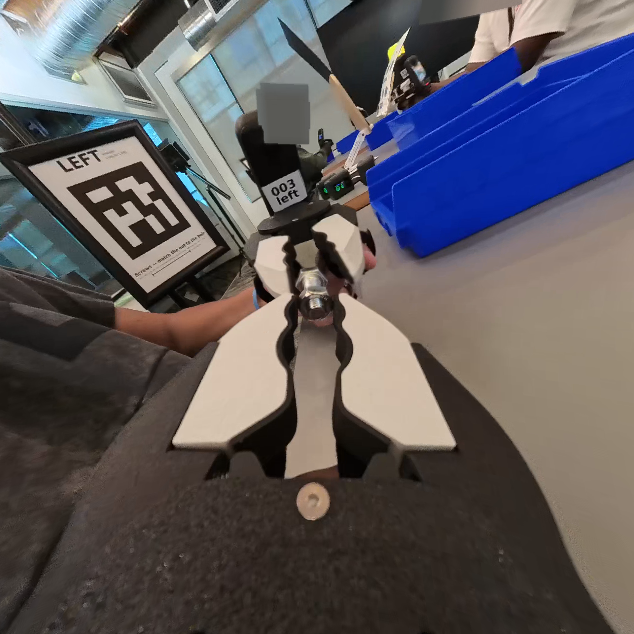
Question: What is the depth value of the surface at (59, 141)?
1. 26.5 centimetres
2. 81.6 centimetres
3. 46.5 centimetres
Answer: 3. 46.5 centimetres

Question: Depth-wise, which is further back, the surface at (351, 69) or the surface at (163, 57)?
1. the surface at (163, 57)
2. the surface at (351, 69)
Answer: 1. the surface at (163, 57)

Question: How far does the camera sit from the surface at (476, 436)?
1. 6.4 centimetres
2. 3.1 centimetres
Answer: 1. 6.4 centimetres

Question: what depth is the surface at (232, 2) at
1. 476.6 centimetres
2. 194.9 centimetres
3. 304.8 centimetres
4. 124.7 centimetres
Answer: 3. 304.8 centimetres

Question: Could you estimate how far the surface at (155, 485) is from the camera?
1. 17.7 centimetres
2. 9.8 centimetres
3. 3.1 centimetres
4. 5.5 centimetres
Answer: 4. 5.5 centimetres

